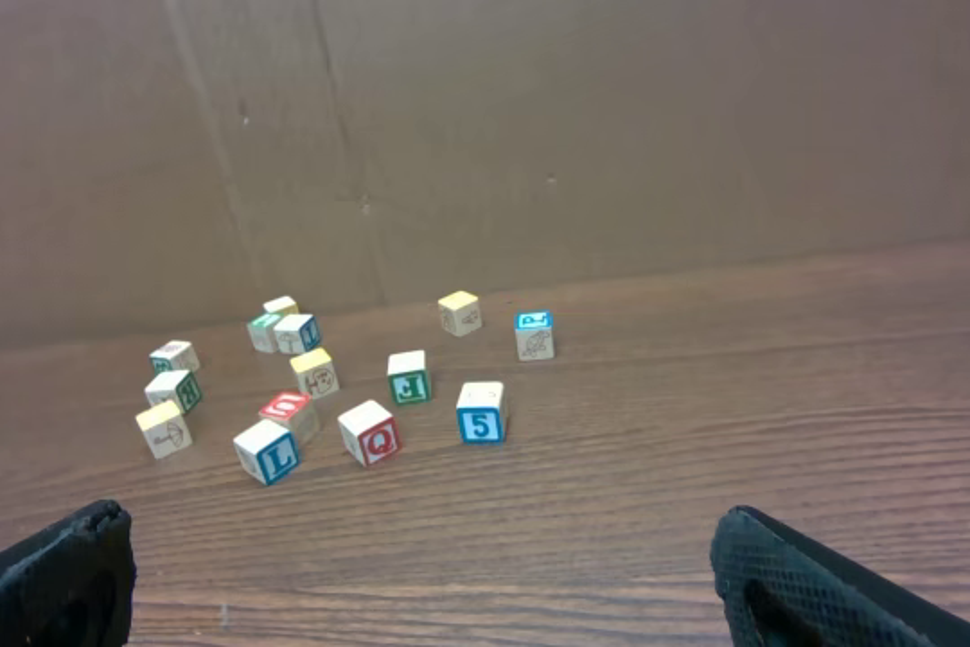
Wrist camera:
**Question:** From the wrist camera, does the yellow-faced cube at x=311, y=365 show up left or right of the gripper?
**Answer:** Left, judging by the image.

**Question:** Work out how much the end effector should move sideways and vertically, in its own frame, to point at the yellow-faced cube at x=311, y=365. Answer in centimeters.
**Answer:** Aligning the claw with the yellow-faced cube at x=311, y=365 in the gripper frame takes 11cm left and 17cm down.

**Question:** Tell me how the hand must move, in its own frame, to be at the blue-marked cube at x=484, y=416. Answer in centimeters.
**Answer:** Using the gripper's own axes, the move from the fingertips to the blue-marked cube at x=484, y=416 is 3cm right, 15cm down and 26cm forward.

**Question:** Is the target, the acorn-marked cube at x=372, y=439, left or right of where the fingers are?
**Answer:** Left, judging by the image.

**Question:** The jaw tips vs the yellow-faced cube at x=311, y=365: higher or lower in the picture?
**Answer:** In the picture, the jaw tips appear lower than the yellow-faced cube at x=311, y=365.

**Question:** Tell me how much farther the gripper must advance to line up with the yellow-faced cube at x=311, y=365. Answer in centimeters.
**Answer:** 36cm or so.

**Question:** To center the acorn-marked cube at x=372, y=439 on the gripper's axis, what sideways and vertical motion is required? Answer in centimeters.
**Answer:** The sideways and vertical offset from the gripper's axis to the acorn-marked cube at x=372, y=439 is 5cm left and 17cm down.

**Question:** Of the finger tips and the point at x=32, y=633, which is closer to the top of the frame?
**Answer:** The finger tips are nearer the top of the frame than the point at x=32, y=633.

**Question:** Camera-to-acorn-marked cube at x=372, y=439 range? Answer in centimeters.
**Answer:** Approximately 40cm.

